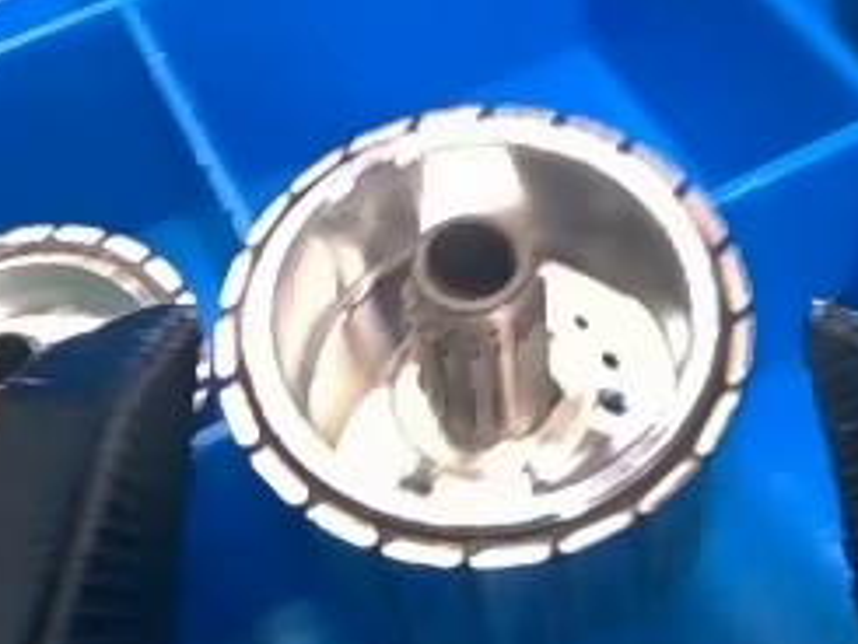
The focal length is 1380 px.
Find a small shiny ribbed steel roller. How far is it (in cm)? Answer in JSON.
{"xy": [485, 334], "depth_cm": 10.0}
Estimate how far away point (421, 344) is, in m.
0.105
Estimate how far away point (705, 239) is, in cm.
10.5
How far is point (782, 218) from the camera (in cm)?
12.8
